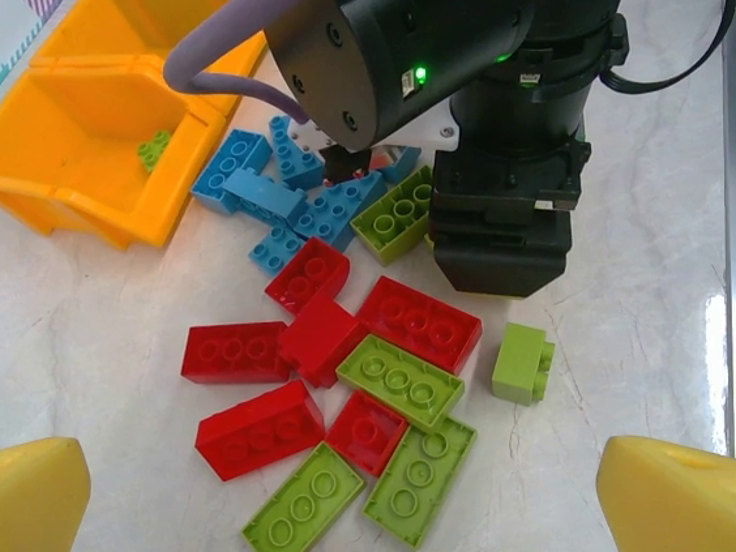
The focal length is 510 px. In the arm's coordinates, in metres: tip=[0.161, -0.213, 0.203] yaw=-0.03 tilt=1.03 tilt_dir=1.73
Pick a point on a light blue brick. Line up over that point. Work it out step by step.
Light blue brick: at (245, 149)
Going straight down, the gripper lands at: (455, 536)
Error right in the image ≈ -0.121 m
Error up in the image ≈ 0.260 m
Image right, in the arm's axes = (cos(yaw), sin(yaw)) = (cos(-0.03), sin(-0.03)) = (1.000, -0.030)
Image up, in the arm's axes = (-sin(yaw), cos(yaw)) = (0.030, 1.000)
Move = error right · image right + error up · image up = -0.121 · (1.000, -0.030) + 0.260 · (0.030, 1.000) = (-0.113, 0.264) m
New position = tip + move = (0.161, -0.213) + (-0.113, 0.264) = (0.048, 0.051) m
Length of the move = √((-0.113)² + 0.264²) = 0.287 m
Lined up before the move (within 0.02 m)? 0.287 ≥ 0.02, so no
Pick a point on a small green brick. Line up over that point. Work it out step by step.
Small green brick: at (523, 362)
Going straight down, the gripper lands at: (455, 536)
Error right in the image ≈ 0.045 m
Error up in the image ≈ 0.072 m
Image right, in the arm's axes = (cos(yaw), sin(yaw)) = (cos(-0.03), sin(-0.03)) = (1.000, -0.030)
Image up, in the arm's axes = (-sin(yaw), cos(yaw)) = (0.030, 1.000)
Move = error right · image right + error up · image up = 0.045 · (1.000, -0.030) + 0.072 · (0.030, 1.000) = (0.047, 0.071) m
New position = tip + move = (0.161, -0.213) + (0.047, 0.071) = (0.208, -0.142) m
Length of the move = √(0.047² + 0.071²) = 0.085 m
Lined up before the move (within 0.02 m)? 0.085 ≥ 0.02, so no
